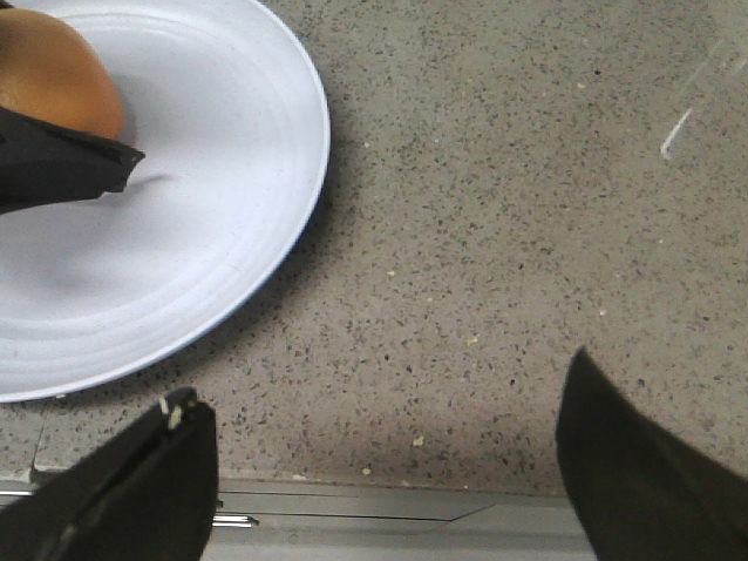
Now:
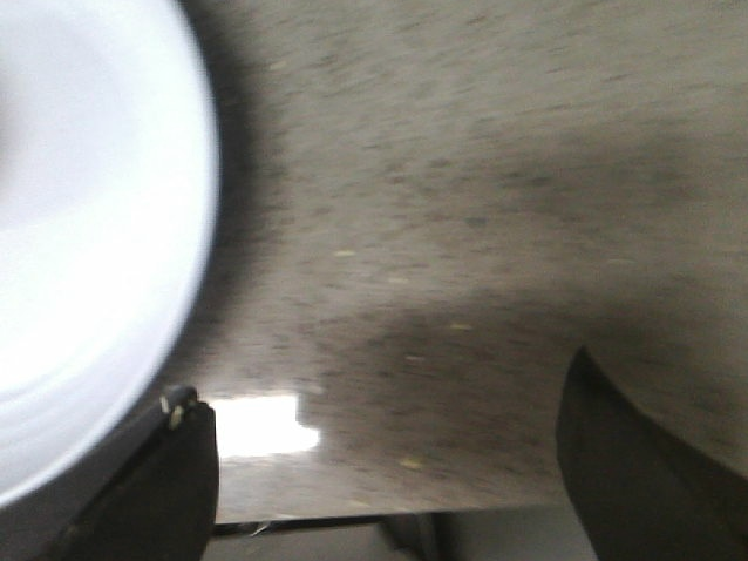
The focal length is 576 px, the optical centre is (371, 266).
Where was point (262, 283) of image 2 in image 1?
[323, 282]
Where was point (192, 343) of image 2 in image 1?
[257, 318]
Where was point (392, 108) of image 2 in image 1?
[442, 182]
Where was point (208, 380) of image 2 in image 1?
[264, 350]
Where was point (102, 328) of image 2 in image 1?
[187, 290]
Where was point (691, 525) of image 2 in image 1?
on the gripper
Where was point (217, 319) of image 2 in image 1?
[281, 304]
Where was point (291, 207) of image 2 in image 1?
[356, 232]
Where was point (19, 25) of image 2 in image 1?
[173, 81]
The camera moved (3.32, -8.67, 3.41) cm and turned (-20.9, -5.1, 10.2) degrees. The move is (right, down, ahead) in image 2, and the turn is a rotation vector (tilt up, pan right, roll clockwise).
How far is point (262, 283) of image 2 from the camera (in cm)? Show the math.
Same point in image 1: (323, 282)
Lens distortion: small
Without the rotation = (323, 282) rotated by (20.9, 5.1, -10.2) degrees = (358, 70)
Disparity in y = 70 - 283 = -213 px
Pixels from centre = 70 - 266 = -196 px
Depth = (focal length × move down - pixels from centre × move ahead) / disparity = (576 × (-8.67) - (-196) × 3.41) / (-213) = (-4993.92 - (-668.36)) / (-213) = -4325.56 / (-213) = 20.3 cm
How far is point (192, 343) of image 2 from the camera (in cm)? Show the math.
Same point in image 1: (257, 318)
Lens distortion: small
Without the rotation = (257, 318) rotated by (20.9, 5.1, -10.2) degrees = (299, 121)
Disparity in y = 121 - 343 = -222 px
Pixels from centre = 121 - 266 = -145 px
Depth = (focal length × move down - pixels from centre × move ahead) / disparity = (576 × (-8.67) - (-145) × 3.41) / (-222) = (-4993.92 - (-494.45)) / (-222) = -4499.47 / (-222) = 20.3 cm
